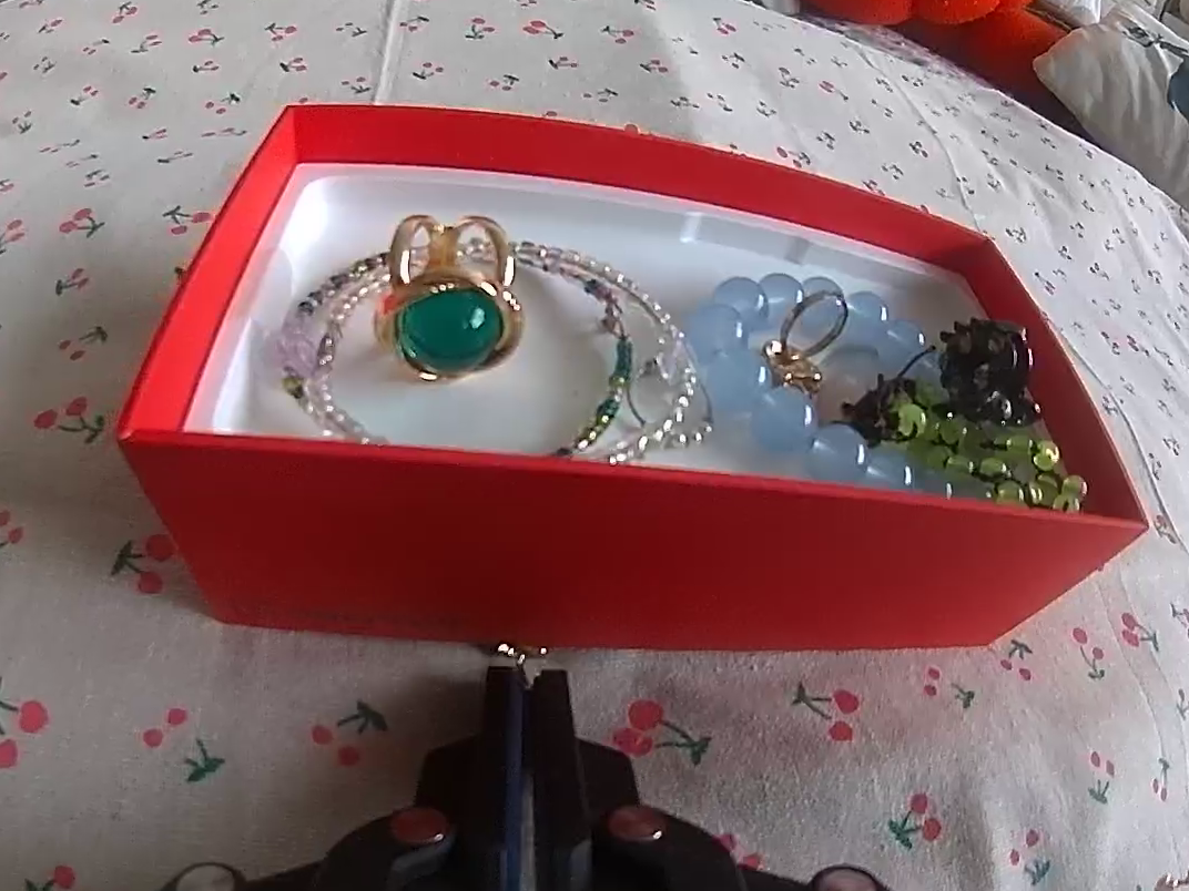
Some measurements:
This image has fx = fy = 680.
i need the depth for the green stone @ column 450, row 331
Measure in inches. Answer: About 4.0 inches from the camera.
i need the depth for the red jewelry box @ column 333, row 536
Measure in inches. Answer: About 3.5 inches from the camera.
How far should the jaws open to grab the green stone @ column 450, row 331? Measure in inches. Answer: 0.6 inches wide.
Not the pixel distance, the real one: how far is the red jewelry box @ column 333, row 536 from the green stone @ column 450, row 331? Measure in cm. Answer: Roughly 3.6 centimetres.
